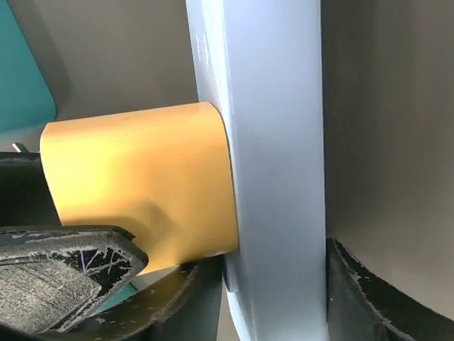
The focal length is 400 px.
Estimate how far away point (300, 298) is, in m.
0.122
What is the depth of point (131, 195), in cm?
9.7
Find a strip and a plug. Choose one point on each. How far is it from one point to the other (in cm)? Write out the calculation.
Strip: at (263, 97), depth: about 9.6 cm
Plug: at (129, 180), depth: about 9.5 cm
Difference across the image: about 3.7 cm
Depth difference = 9.6 - 9.5 = 0.1 cm
Distance = sqrt(difference across the image^2 + depth difference^2) = sqrt(3.7^2 + 0.1^2) = 3.7 cm
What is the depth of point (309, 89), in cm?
9.9
